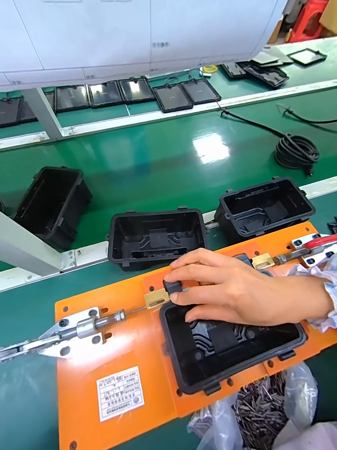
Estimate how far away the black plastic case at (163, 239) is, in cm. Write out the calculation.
Endpoints: (108, 243), (205, 235)
True span ~ 19.7 cm
Span in pixels = sqrt((205 - 108)**2 + (243 - 235)**2) = 97 px
Focal length ~ 180 px
Depth = focal length * true span / span in pixels = 180 * 19.7 / 97 = 36.6 cm
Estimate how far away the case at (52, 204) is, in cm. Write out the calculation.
Endpoints: (78, 169), (41, 240)
True span ~ 17.7 cm
Span in pixels = sqrt((78 - 41)**2 + (240 - 169)**2) = 80 px
Depth = focal length * true span / span in pixels = 180 * 17.7 / 80 = 39.8 cm
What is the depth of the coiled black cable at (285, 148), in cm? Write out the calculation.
Endpoints: (221, 115), (317, 149)
True span ~ 32.1 cm
Span in pixels = sqrt((317 - 221)**2 + (149 - 115)**2) = 102 px
Depth = focal length * true span / span in pixels = 180 * 32.1 / 102 = 56.6 cm
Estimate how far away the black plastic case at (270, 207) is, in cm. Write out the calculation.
Endpoints: (216, 221), (303, 193)
True span ~ 20.6 cm
Span in pixels = sqrt((303 - 216)**2 + (221 - 193)**2) = 91 px
Depth = focal length * true span / span in pixels = 180 * 20.6 / 91 = 40.7 cm
